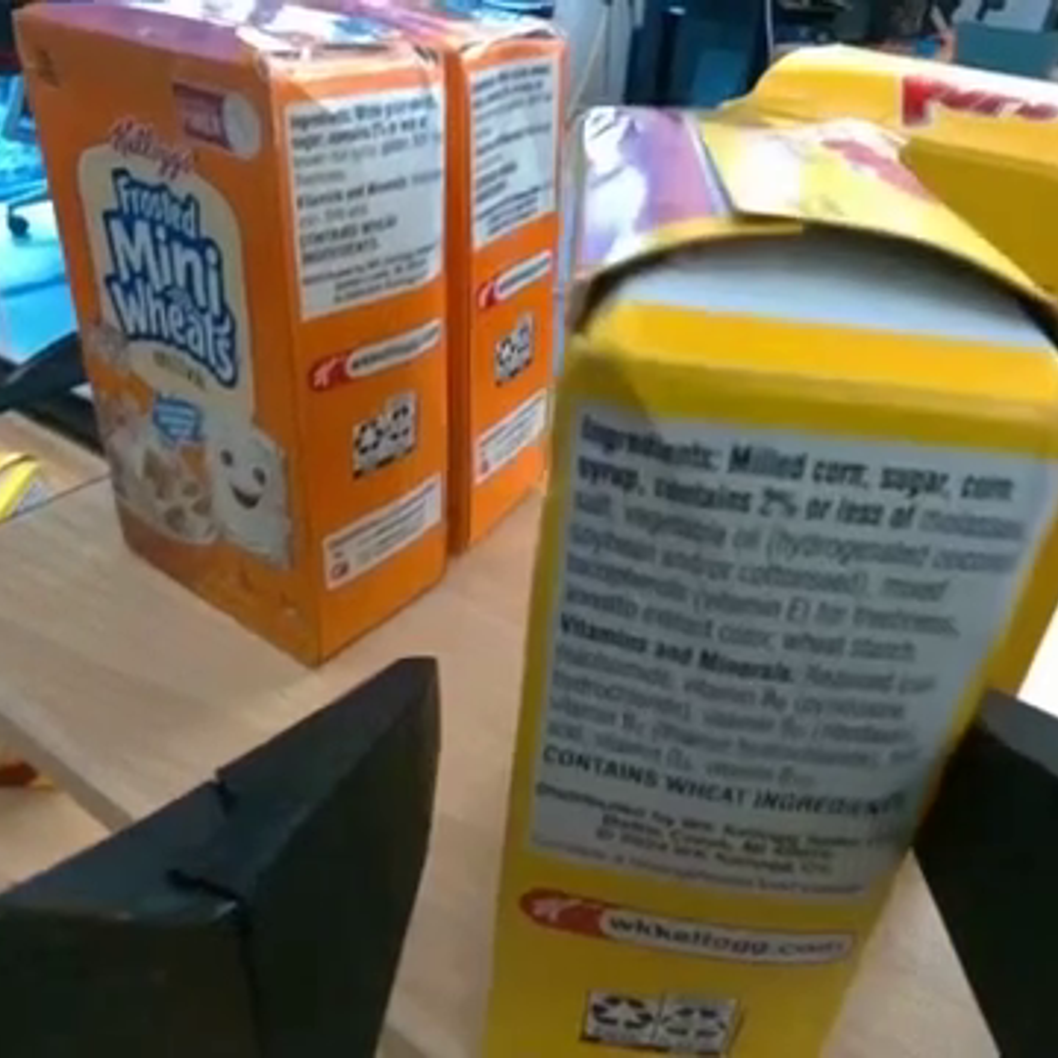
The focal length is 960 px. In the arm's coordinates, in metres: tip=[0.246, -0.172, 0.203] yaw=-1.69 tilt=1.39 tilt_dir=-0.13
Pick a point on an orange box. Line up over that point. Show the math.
Orange box: pixel (242, 133)
Where the gripper would land: (674, 691)
Gap right in the image ~ -0.068 m
Gap up in the image ~ 0.079 m
Image right, in the arm's axes = (cos(yaw), sin(yaw)) = (cos(-1.69), sin(-1.69)) = (-0.119, -0.993)
Image up, in the arm's axes = (-sin(yaw), cos(yaw)) = (0.993, -0.119)
Move = gap right * image right + gap up * image up = -0.068 * (-0.119, -0.993) + 0.079 * (0.993, -0.119) = (0.087, 0.058) m
Goal = tip + move = (0.246, -0.172) + (0.087, 0.058) = (0.333, -0.114) m
Length of the move = sqrt(0.087**2 + 0.058**2) = 0.105 m
Lined up to begin with (within 0.02 m)? 0.105 >= 0.02, so no
